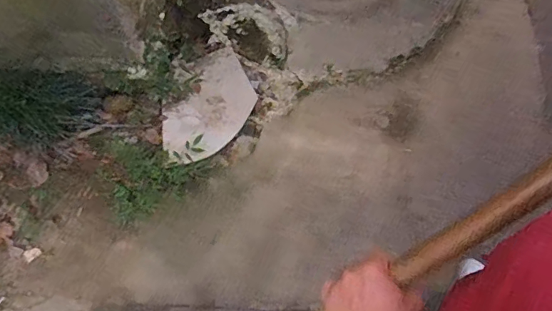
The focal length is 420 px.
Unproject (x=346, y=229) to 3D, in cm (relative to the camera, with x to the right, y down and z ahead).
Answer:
(22.8, 23.7, 135.7)

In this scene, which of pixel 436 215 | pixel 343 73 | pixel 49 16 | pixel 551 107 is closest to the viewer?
pixel 49 16

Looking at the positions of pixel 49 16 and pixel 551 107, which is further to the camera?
pixel 551 107

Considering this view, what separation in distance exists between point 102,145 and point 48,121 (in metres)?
0.186

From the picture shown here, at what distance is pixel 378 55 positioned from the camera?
62.78 inches

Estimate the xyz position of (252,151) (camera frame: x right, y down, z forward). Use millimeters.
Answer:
(-82, -14, 1457)

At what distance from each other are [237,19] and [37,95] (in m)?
0.729

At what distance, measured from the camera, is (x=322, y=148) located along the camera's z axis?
4.825ft

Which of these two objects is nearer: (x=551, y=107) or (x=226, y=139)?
(x=226, y=139)

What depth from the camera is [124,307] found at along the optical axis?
1296mm

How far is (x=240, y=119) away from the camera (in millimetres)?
1488

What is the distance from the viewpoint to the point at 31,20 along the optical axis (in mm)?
1236

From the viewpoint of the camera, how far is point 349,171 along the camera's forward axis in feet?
4.751

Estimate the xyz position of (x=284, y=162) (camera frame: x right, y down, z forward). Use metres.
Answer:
(0.030, 0.026, 1.440)

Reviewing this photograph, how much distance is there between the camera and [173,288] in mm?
1300

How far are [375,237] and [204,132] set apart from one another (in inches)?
26.52

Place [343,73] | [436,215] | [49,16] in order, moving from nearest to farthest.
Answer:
1. [49,16]
2. [436,215]
3. [343,73]

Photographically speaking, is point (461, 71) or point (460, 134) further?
point (461, 71)

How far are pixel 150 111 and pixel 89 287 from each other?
2.010ft

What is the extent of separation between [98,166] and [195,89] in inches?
16.80

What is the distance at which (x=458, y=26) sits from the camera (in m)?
1.682

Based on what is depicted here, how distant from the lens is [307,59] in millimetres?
1555

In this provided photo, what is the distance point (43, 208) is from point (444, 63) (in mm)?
1534
